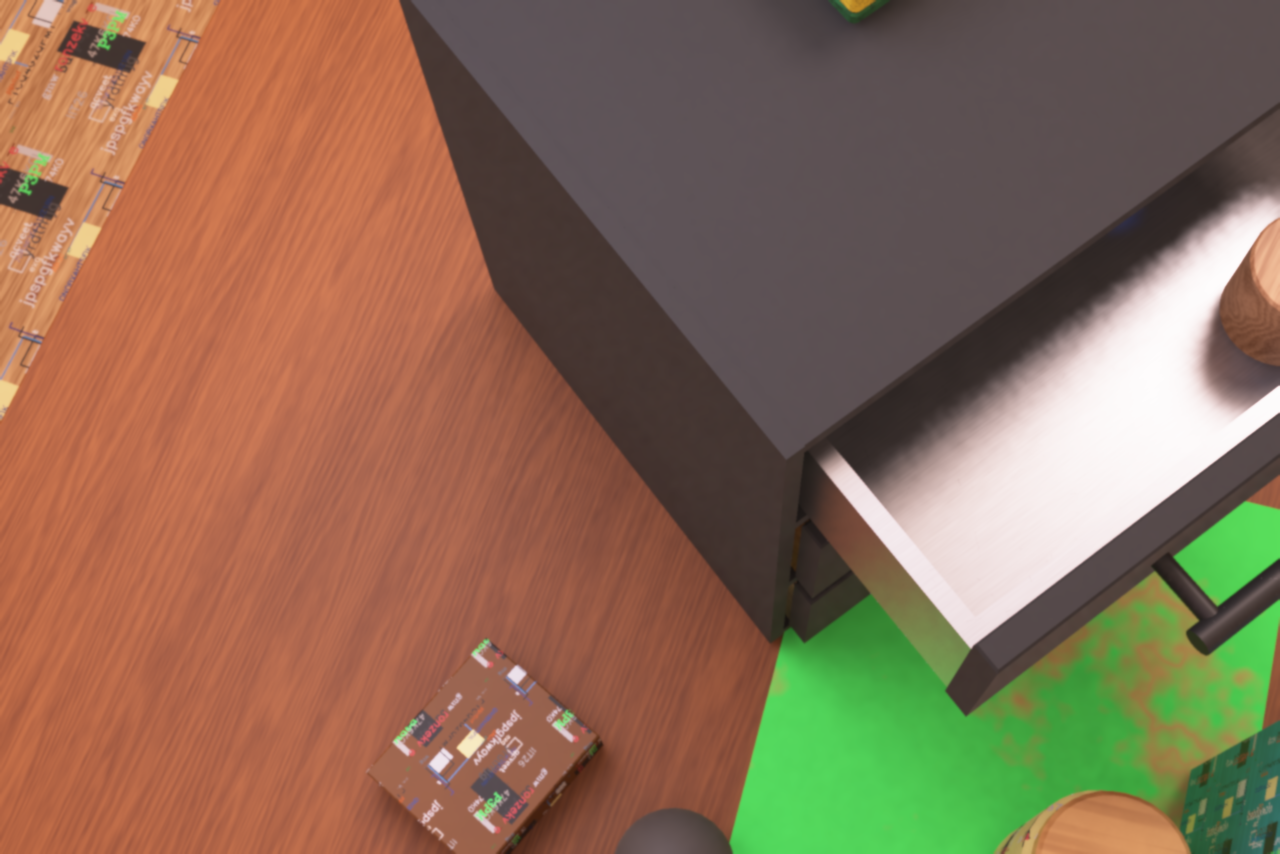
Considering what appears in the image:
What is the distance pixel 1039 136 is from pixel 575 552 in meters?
0.35

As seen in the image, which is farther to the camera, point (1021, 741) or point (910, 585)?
point (1021, 741)

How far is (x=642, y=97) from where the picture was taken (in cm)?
59.5

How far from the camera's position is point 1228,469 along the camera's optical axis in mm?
545

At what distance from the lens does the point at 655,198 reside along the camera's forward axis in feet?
1.91

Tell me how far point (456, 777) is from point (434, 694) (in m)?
0.06

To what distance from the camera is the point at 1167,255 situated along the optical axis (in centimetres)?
65.8

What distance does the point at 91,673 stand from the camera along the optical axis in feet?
2.70

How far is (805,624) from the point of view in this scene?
0.76 meters

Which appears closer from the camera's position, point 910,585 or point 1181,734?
point 910,585

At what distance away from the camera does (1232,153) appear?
0.67 m

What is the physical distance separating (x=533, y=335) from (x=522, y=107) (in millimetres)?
274

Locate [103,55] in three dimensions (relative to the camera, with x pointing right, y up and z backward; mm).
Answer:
(-676, 468, -2065)

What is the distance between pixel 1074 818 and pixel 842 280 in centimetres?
24.3

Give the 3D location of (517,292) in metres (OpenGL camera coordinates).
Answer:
(-0.061, 0.067, -0.820)

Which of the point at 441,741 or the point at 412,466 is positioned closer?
the point at 441,741

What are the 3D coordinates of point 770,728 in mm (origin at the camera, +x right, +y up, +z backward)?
(63, -146, -793)

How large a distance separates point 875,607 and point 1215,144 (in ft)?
1.03

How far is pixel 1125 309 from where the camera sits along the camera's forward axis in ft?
2.13

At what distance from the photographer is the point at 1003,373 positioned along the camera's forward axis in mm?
644

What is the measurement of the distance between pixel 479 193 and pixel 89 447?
0.28 metres

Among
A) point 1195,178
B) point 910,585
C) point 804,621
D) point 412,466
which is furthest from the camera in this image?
point 412,466

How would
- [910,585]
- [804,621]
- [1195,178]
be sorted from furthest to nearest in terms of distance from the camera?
[804,621], [1195,178], [910,585]
